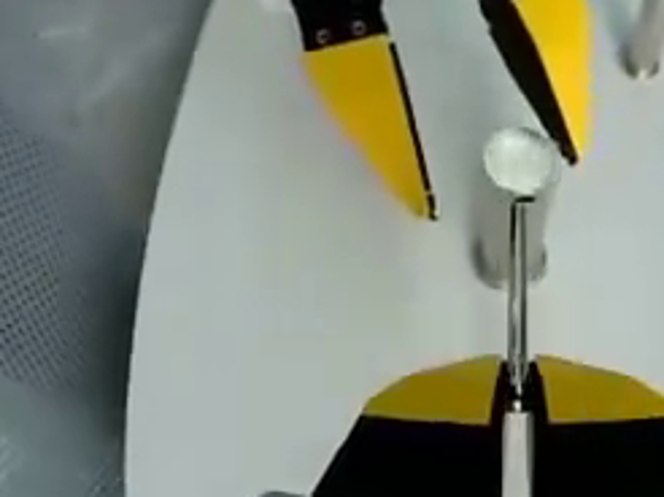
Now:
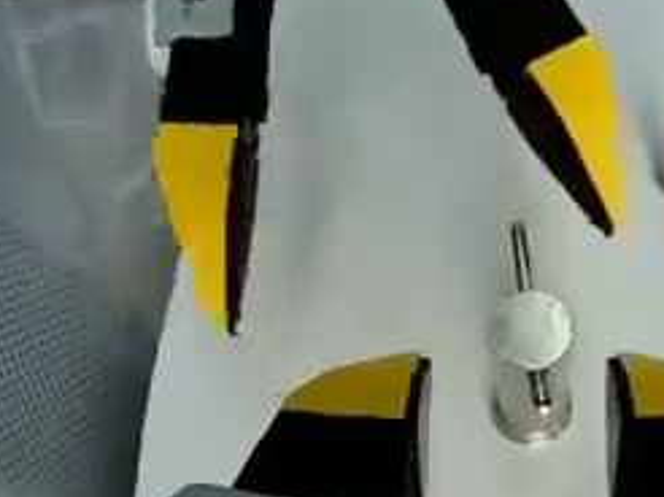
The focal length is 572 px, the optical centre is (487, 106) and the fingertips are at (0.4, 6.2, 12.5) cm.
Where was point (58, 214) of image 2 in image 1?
[47, 95]
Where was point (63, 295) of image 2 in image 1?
[52, 175]
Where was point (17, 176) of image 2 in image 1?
[7, 59]
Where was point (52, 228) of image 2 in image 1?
[42, 108]
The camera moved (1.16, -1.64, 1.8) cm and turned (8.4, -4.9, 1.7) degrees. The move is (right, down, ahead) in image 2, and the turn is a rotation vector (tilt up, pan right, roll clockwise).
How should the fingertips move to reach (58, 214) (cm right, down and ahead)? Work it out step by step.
Match in image 1: (47, 95)
Lens distortion: too large to triangulate
Estimated depth: about 19.9 cm
Right of the camera: about -19.2 cm
Down from the camera: about 4.8 cm
From the fingertips = (right, down, depth) - fingertips = (-19.2, 4.8, 19.9) - (0.4, 6.2, 12.5) = (-19.6, -1.4, 7.4) cm
Would the fingertips close on that exact spot? no
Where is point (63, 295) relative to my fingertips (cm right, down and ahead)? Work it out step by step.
Match in image 1: (52, 175)
Lens distortion: too large to triangulate
Estimated depth: about 18.7 cm
Right of the camera: about -18.3 cm
Down from the camera: about 8.2 cm
From the fingertips = (right, down, depth) - fingertips = (-18.3, 8.2, 18.7) - (0.4, 6.2, 12.5) = (-18.7, 2.0, 6.2) cm
Would the fingertips close on that exact spot? no
